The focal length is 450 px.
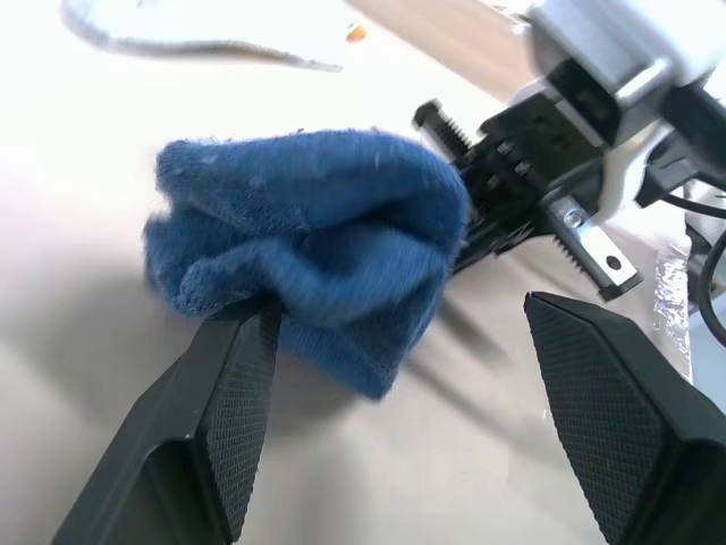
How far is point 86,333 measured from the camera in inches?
4.91

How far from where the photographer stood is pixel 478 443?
0.14m

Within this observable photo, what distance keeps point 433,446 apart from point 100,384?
97 millimetres

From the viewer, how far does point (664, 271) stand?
0.881 ft

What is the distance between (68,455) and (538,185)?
159 millimetres

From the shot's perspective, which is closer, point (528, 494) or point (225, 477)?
point (225, 477)

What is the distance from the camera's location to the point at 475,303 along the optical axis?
0.19 m

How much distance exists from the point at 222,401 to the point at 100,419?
0.221ft

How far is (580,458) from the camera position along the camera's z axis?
0.08m

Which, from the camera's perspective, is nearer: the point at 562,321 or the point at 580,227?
the point at 562,321

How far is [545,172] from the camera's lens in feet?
0.51

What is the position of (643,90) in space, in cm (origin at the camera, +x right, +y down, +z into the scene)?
(7.5, -5.0, 11.8)

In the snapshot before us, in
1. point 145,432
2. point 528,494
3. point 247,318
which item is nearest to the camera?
point 145,432

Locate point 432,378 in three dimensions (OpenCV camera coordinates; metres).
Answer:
(0.025, 0.036, 0.156)

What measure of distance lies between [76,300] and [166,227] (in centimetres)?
4.7

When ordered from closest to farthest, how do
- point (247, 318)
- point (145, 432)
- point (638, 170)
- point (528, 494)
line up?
point (145, 432) → point (247, 318) → point (528, 494) → point (638, 170)

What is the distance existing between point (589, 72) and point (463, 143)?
61 mm

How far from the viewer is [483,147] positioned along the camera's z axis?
0.550 ft

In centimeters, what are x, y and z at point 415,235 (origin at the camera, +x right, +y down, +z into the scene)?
(1.2, -0.9, 10.0)

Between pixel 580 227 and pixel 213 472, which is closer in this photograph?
pixel 213 472

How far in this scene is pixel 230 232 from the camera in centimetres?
10.2

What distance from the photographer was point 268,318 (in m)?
0.09

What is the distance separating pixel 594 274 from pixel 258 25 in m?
0.25
